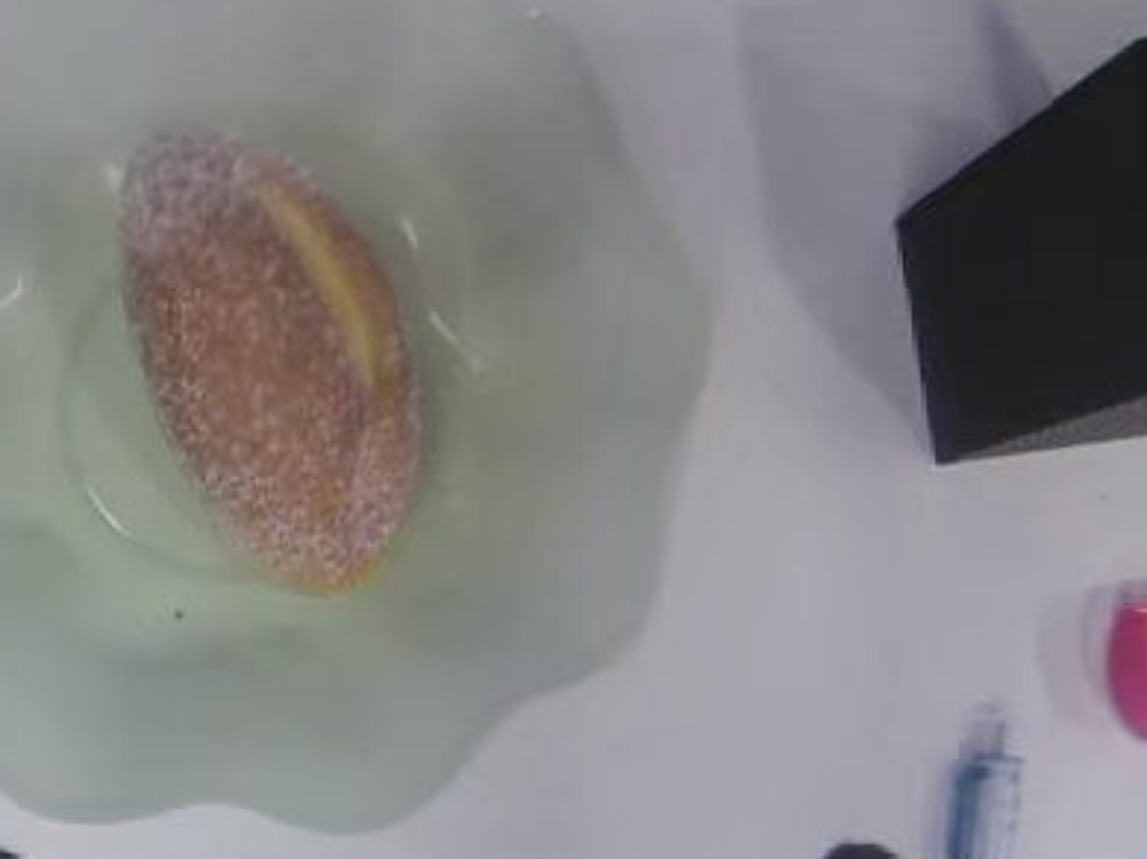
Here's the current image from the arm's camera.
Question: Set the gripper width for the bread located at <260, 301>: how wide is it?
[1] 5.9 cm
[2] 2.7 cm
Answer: 1

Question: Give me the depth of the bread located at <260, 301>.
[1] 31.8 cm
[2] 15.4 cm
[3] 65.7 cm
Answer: 1

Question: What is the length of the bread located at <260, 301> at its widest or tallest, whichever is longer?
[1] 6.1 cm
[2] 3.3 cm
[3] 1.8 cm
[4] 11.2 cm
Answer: 4

